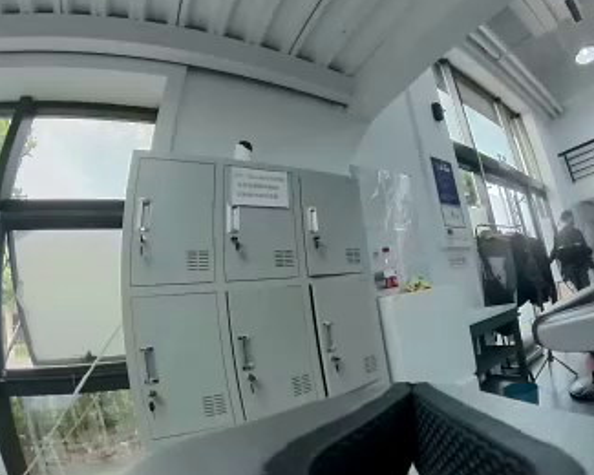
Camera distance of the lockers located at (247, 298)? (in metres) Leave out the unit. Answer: 0.96
